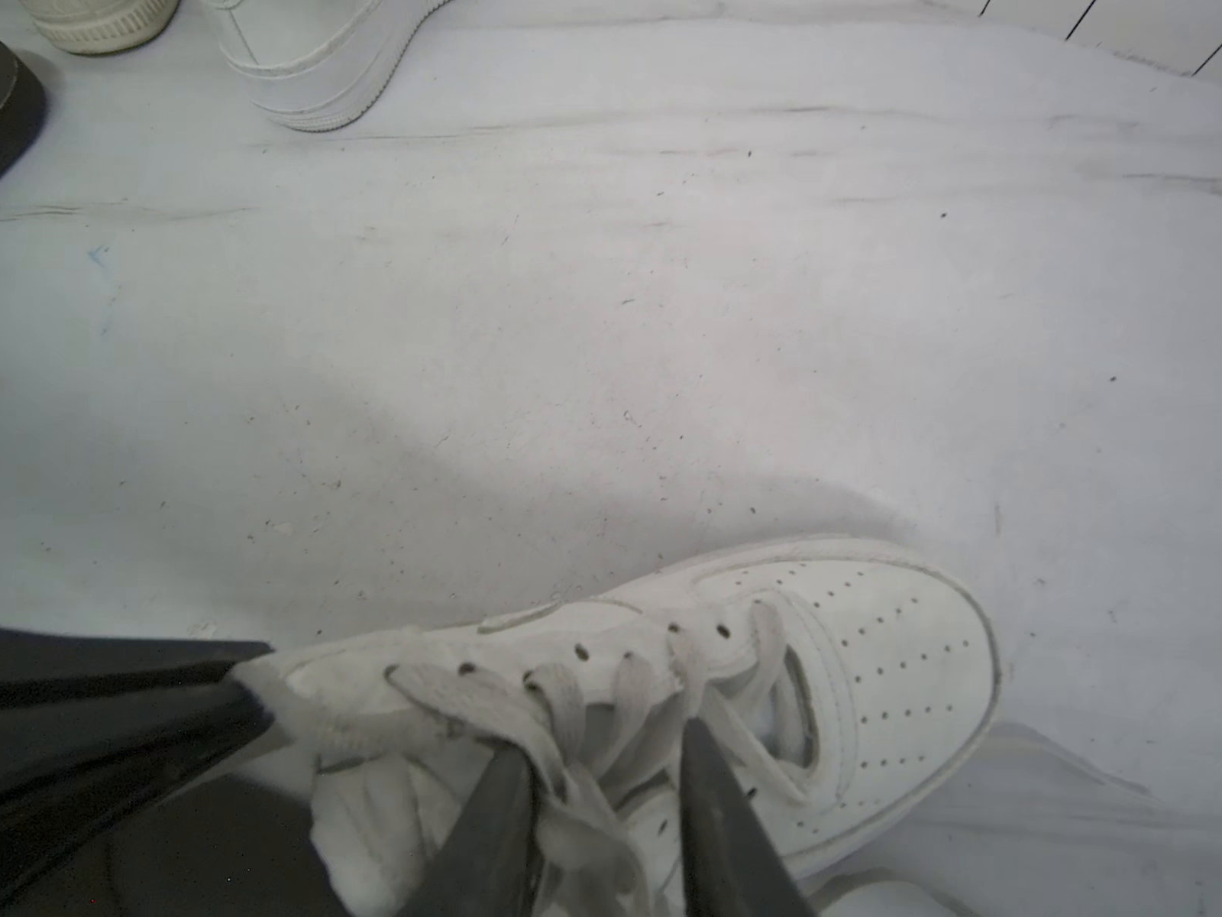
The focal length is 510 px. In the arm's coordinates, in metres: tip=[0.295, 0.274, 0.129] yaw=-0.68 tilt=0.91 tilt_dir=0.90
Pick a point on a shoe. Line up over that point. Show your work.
Shoe: at (822, 647)
Spot straight below the gripper: (612, 745)
Gap right in the picture: about 0.060 m
Gap up in the picture: about 0.023 m
Picture right, in the arm's axes = (cos(yaw), sin(yaw)) = (cos(-0.68), sin(-0.68)) = (0.778, -0.629)
Picture up, in the arm's axes = (-sin(yaw), cos(yaw)) = (0.629, 0.778)
Move = gap right * picture right + gap up * picture up = 0.060 * (0.778, -0.629) + 0.023 * (0.629, 0.778) = (0.061, -0.020) m
New position = tip + move = (0.295, 0.274) + (0.061, -0.020) = (0.356, 0.254) m
Distance to move = sqrt(0.061^2 + (-0.020)^2) = 0.064 m
Lined up already (within 0.02 m)? 0.064 >= 0.02, so no
